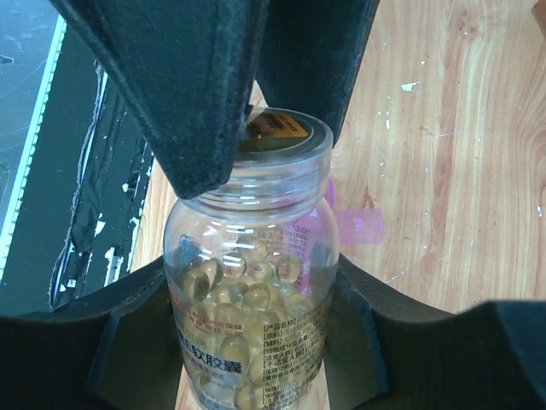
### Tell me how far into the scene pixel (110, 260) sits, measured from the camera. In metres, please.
0.303 metres

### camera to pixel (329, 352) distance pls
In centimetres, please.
10.8 centimetres

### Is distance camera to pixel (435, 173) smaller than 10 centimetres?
No

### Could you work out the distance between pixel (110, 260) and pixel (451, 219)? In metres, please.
0.310 metres

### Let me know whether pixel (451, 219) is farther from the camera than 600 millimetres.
No

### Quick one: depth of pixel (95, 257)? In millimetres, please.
304 millimetres

